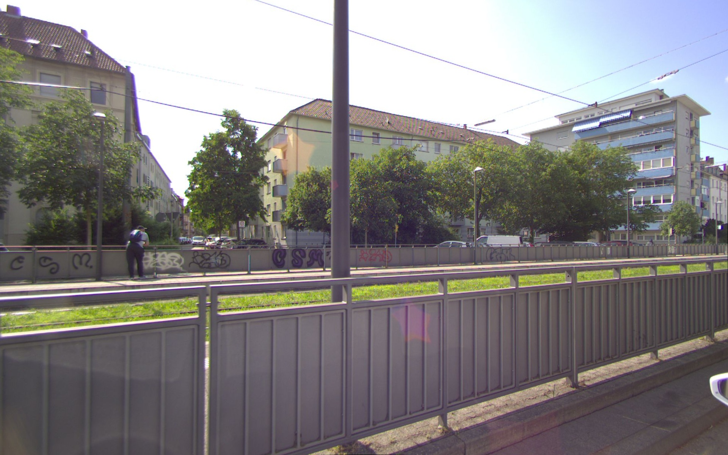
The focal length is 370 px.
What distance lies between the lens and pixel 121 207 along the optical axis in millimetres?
22255

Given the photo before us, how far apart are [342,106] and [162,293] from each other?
9.08 metres

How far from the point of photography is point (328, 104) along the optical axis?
2.18m

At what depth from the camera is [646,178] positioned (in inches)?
2530

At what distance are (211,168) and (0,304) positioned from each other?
33.4 meters

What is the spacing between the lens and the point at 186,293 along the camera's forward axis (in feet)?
32.1

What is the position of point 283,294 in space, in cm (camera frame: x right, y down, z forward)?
(-211, 157, 948)

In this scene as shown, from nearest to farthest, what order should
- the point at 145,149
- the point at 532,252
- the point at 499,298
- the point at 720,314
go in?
1. the point at 720,314
2. the point at 499,298
3. the point at 532,252
4. the point at 145,149

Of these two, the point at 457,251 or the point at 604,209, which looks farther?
the point at 604,209

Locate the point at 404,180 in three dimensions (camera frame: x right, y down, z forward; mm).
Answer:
(3054, -3938, 30755)

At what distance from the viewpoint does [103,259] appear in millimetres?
10915

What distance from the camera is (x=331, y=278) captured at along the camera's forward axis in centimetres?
1189

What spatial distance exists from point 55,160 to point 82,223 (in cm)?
651

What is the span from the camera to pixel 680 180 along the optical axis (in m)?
59.8

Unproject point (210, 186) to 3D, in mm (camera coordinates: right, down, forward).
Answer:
(-16932, -4580, 40388)

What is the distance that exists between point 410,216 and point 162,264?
21.9 meters

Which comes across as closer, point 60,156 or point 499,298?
point 499,298

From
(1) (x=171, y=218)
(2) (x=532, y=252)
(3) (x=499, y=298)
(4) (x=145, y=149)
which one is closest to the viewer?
(3) (x=499, y=298)

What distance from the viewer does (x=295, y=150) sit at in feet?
133

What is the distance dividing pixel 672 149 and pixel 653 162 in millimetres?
2976

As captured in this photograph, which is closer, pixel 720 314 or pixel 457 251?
pixel 720 314

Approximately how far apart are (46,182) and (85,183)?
154 cm

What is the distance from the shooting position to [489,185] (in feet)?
116
